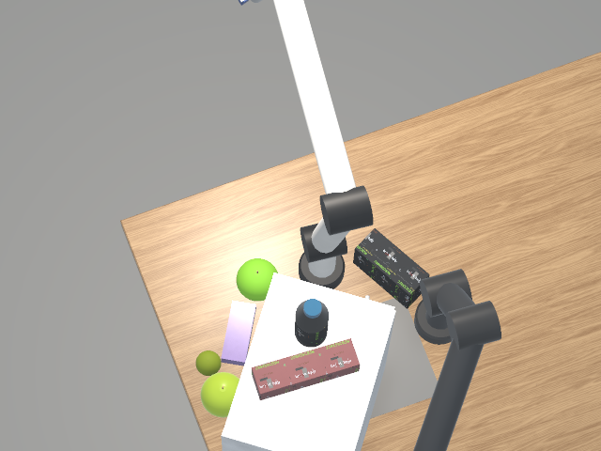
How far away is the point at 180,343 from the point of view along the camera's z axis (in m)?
3.633

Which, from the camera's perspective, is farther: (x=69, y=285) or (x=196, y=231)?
(x=69, y=285)

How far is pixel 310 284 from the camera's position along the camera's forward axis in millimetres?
3329

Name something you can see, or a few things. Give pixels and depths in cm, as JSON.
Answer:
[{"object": "bottle", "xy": [311, 322], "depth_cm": 319.4}, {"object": "box", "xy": [390, 268], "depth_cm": 361.3}]

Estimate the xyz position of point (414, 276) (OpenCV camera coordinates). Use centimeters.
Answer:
(21.4, 9.6, 360.8)

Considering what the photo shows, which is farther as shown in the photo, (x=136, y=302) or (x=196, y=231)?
(x=136, y=302)

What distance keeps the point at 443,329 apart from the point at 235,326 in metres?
0.392

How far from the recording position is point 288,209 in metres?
3.738

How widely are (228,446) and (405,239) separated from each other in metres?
0.652

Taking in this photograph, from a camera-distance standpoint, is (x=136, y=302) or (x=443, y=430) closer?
(x=443, y=430)

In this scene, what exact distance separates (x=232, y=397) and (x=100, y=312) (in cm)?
99.4

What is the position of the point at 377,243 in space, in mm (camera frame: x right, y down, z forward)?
(146, 35, 3631)

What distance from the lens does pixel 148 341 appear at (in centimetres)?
442.4

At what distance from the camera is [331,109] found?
3.226m

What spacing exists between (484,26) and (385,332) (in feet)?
5.320

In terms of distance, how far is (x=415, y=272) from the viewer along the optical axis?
3611 millimetres

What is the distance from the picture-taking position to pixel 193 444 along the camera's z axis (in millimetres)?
4335

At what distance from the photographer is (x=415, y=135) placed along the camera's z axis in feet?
12.475
